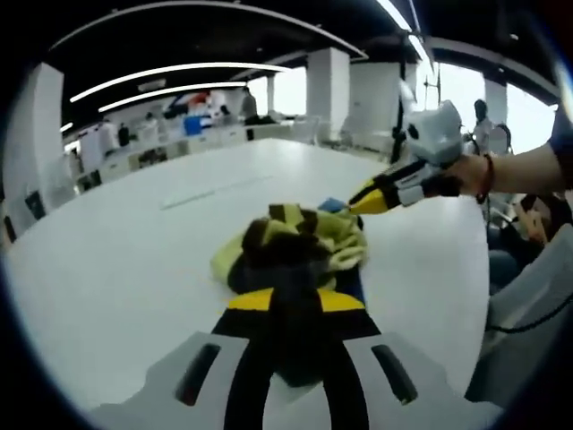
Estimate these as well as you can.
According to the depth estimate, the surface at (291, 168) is 58.7 cm from the camera.
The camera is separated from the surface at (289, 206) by 21.7 cm.
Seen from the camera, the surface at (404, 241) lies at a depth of 26.7 cm.
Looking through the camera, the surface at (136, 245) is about 24.7 cm away.
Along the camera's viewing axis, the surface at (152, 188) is 47.9 cm out.
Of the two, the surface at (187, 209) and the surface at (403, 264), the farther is the surface at (187, 209).
